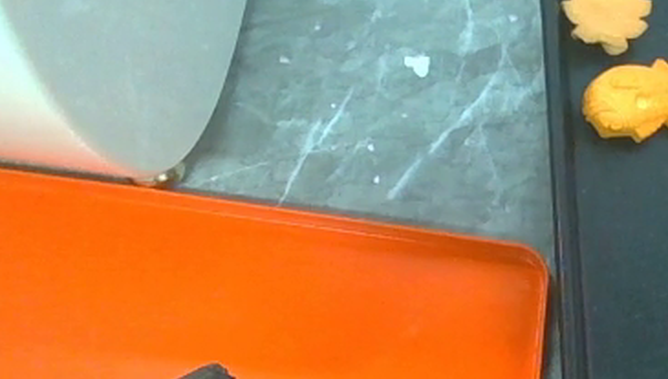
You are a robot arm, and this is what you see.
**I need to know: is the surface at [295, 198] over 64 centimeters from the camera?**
No

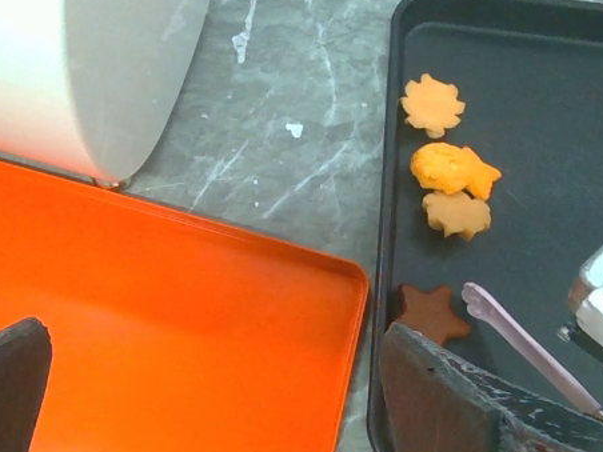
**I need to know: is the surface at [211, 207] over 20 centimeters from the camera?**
Yes

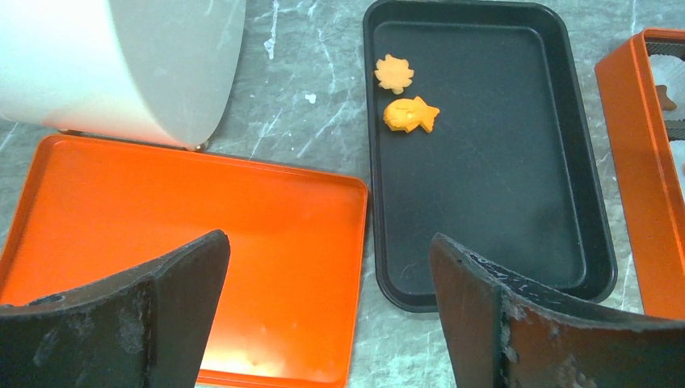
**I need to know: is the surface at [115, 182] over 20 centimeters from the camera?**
Yes

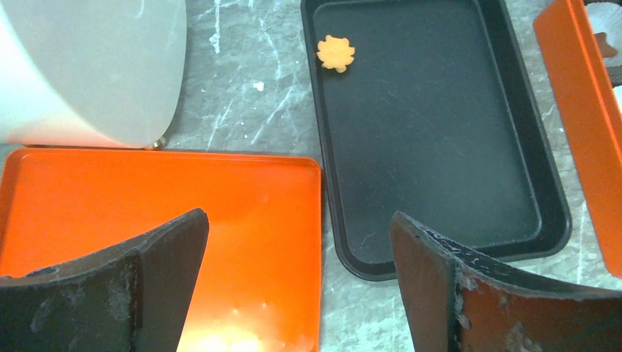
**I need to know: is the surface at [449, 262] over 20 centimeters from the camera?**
No

